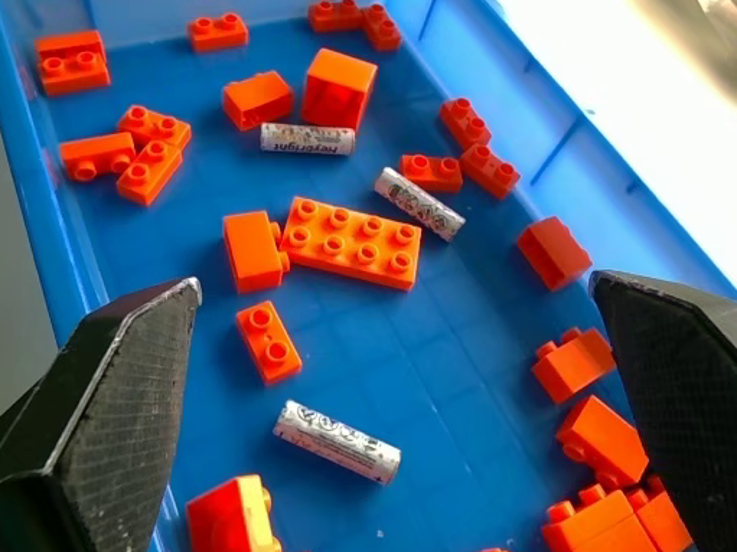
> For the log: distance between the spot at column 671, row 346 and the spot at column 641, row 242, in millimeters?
176 millimeters
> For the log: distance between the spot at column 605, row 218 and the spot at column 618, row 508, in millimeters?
116 millimeters
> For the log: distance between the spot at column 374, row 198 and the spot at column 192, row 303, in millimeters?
186 millimeters
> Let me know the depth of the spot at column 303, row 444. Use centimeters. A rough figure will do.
20 centimeters
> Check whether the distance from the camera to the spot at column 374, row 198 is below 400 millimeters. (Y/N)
Y
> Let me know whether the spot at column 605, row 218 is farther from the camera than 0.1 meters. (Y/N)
Y
